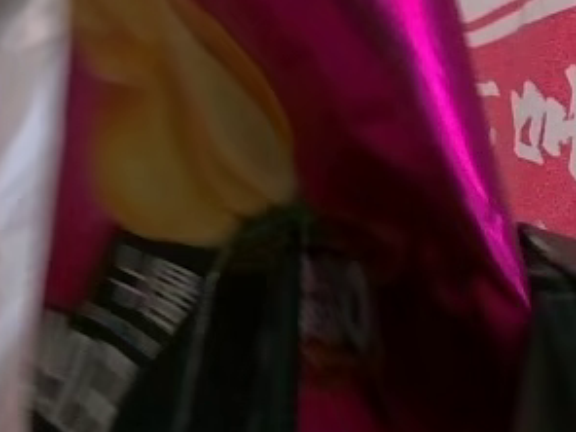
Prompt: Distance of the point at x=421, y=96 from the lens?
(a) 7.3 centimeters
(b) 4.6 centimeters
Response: (a)

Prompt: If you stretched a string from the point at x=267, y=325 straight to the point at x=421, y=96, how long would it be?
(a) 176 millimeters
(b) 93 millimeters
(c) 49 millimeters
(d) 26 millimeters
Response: (d)

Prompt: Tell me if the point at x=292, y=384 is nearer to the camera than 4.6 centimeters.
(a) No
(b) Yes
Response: (a)

